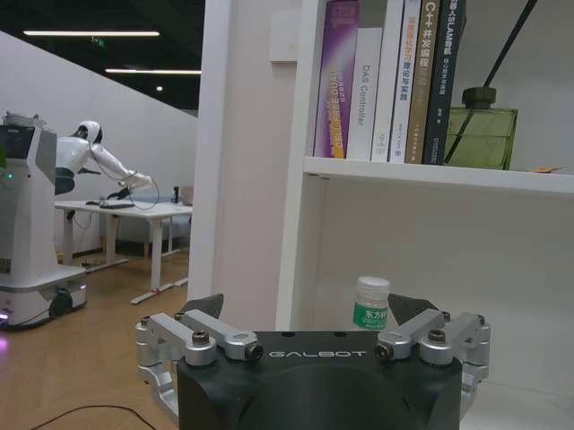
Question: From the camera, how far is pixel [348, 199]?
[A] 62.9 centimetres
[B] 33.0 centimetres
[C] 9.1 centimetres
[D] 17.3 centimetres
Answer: [A] 62.9 centimetres

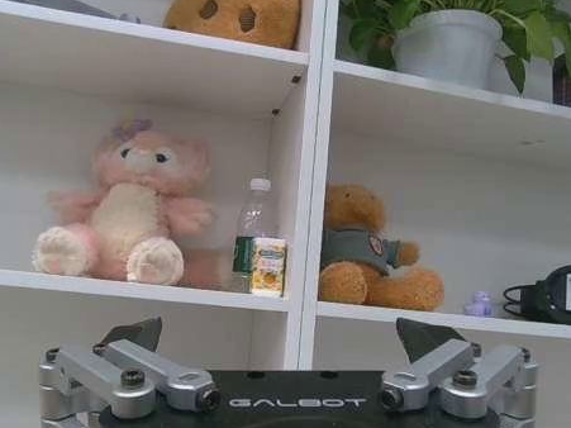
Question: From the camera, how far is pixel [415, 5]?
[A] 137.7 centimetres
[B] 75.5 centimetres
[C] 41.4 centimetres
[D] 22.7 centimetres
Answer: [B] 75.5 centimetres

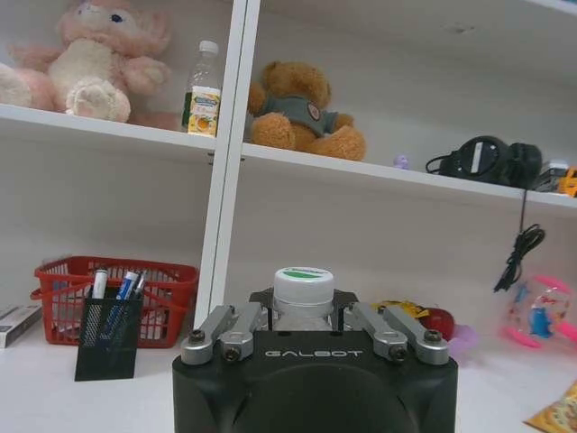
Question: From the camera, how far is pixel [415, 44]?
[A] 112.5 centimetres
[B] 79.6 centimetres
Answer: [B] 79.6 centimetres

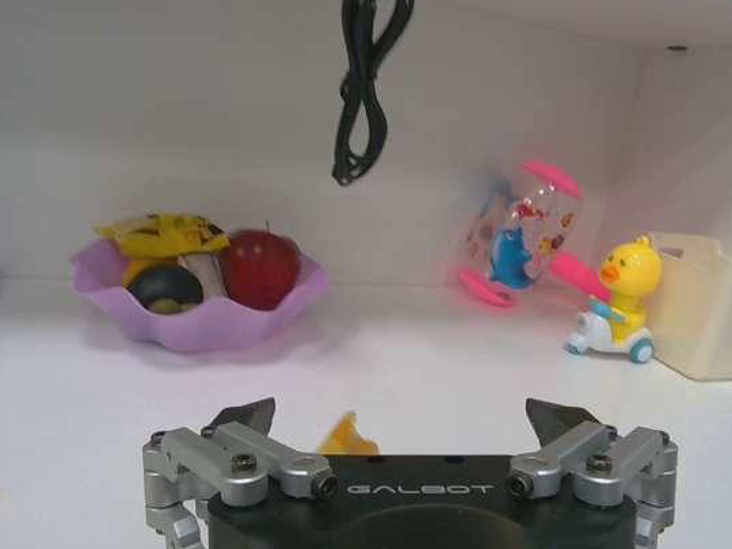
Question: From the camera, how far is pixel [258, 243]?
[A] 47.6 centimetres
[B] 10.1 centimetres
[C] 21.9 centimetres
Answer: [A] 47.6 centimetres

